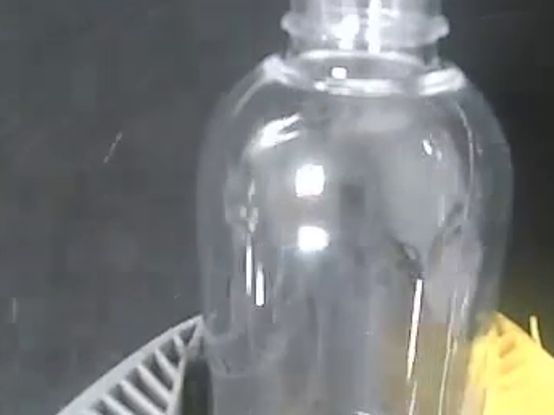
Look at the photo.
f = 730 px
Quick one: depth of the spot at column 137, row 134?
15.5 cm

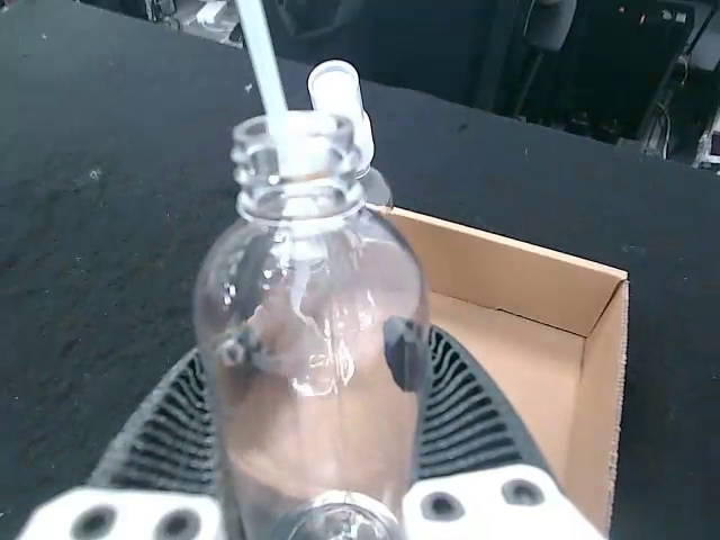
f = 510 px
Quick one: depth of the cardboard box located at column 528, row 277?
26.3 cm

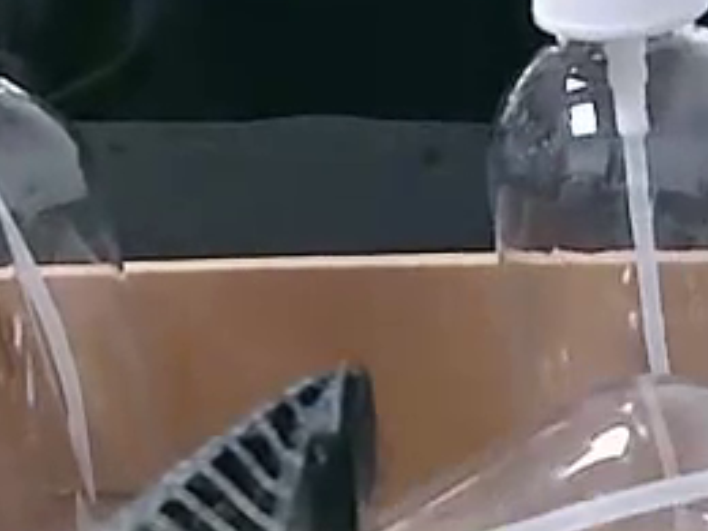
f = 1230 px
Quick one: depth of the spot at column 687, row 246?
16.6 cm

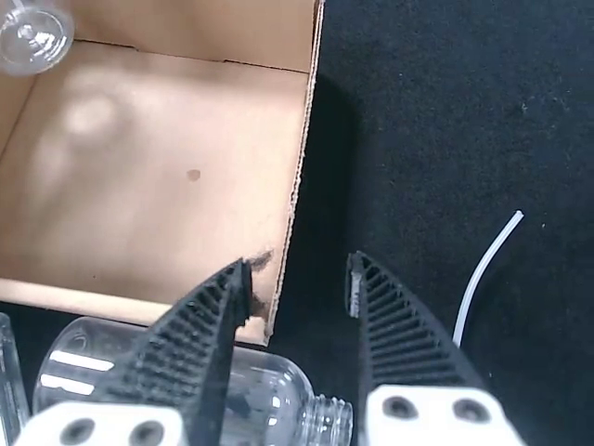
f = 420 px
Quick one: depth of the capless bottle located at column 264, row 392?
16.0 cm

